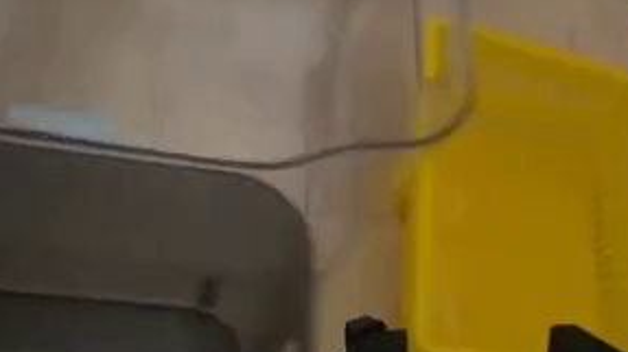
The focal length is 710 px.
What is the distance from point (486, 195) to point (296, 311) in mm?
110

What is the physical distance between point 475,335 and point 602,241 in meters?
0.089

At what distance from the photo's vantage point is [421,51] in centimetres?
36.6

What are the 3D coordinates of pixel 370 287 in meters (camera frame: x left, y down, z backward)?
(-0.024, 0.046, -0.289)

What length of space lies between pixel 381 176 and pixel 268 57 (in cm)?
7.8

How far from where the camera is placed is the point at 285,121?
325 millimetres

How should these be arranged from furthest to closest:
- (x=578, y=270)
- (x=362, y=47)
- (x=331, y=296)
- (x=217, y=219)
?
1. (x=362, y=47)
2. (x=578, y=270)
3. (x=331, y=296)
4. (x=217, y=219)

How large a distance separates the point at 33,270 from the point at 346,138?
0.140 m

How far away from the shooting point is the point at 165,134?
1.013ft

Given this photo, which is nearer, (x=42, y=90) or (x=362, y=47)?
(x=42, y=90)

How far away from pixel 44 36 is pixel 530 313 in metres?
0.239

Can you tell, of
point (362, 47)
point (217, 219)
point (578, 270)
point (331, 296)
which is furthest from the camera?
point (362, 47)

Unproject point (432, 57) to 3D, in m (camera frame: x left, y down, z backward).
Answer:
(-0.061, -0.060, -0.362)

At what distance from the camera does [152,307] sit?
268mm

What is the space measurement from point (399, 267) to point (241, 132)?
0.295 ft

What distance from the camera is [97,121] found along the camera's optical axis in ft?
1.003

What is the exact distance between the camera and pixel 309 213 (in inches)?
11.93

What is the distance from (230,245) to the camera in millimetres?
246

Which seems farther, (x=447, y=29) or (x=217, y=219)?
(x=447, y=29)

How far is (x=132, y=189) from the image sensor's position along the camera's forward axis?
22.6 cm

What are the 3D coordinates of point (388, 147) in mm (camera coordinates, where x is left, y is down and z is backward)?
(-35, -13, -330)

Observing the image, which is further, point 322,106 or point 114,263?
point 322,106

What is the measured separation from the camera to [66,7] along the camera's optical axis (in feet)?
1.094
